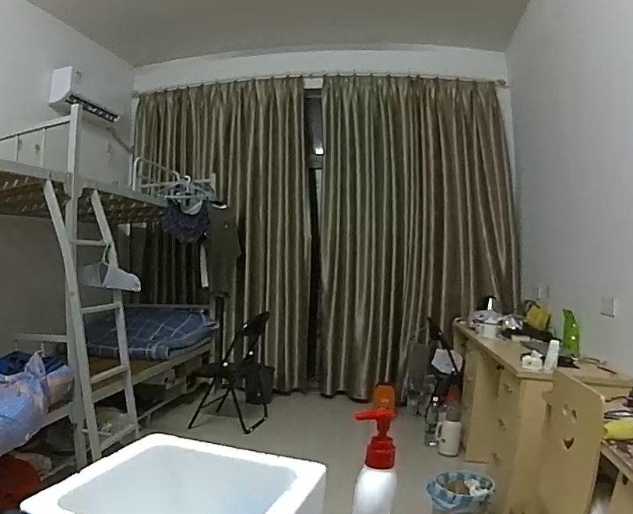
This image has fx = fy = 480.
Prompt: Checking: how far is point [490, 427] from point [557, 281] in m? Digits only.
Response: 1.05

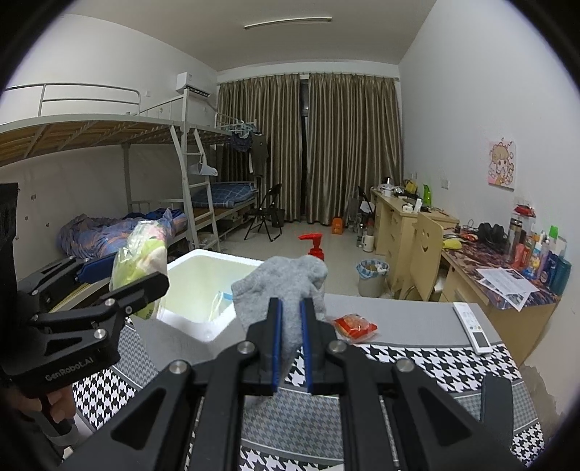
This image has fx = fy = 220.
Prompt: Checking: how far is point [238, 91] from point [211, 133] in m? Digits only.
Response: 1.84

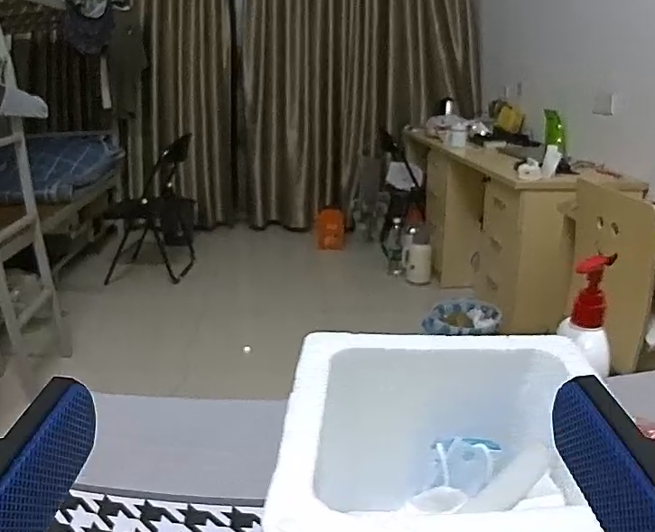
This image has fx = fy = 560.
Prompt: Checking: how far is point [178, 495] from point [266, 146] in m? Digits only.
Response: 3.48

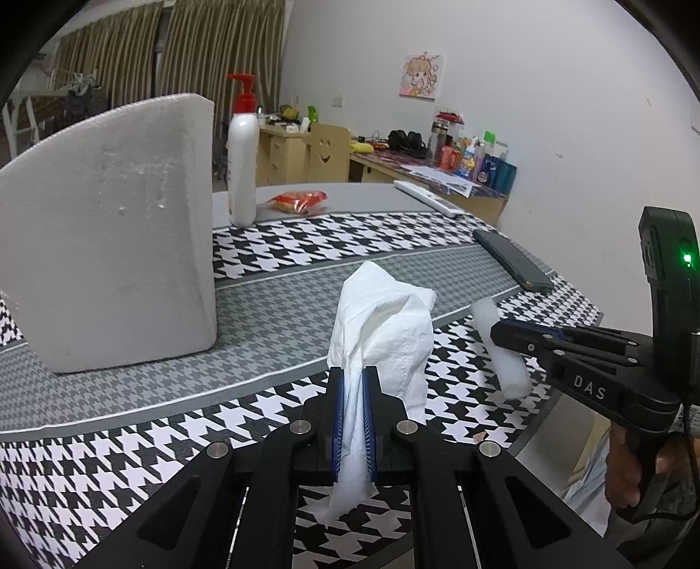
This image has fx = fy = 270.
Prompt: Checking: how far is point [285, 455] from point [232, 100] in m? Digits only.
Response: 3.89

